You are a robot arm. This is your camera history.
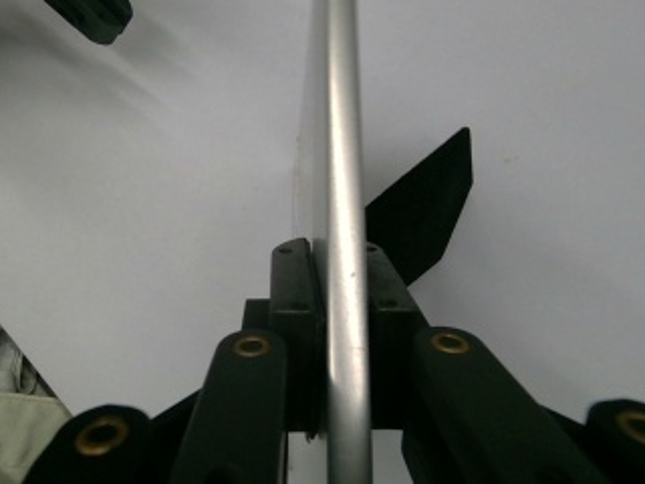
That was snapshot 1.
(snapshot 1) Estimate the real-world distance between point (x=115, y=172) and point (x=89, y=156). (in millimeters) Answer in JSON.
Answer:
{"value_mm": 24}
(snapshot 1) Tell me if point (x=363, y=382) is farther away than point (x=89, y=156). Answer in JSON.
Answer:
{"value": false}
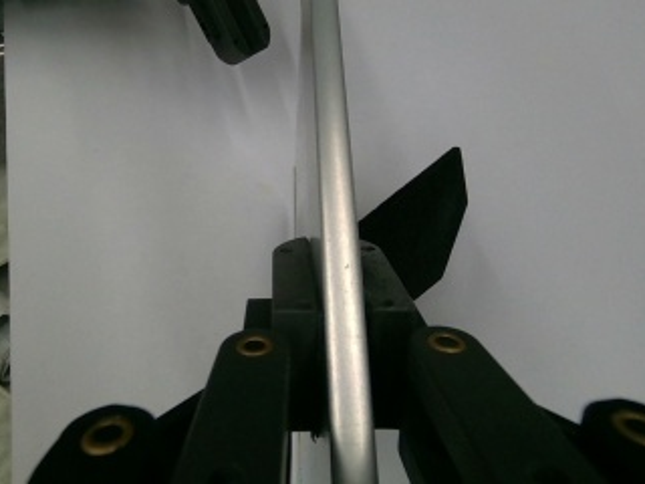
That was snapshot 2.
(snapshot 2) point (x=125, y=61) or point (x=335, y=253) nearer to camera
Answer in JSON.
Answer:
{"value": "point (x=335, y=253)"}
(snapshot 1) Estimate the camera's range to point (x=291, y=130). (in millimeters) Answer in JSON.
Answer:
{"value_mm": 264}
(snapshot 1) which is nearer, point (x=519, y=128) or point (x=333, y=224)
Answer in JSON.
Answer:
{"value": "point (x=333, y=224)"}
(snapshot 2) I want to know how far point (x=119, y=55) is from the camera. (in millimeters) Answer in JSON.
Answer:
{"value_mm": 316}
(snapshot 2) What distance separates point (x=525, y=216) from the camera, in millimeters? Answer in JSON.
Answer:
{"value_mm": 282}
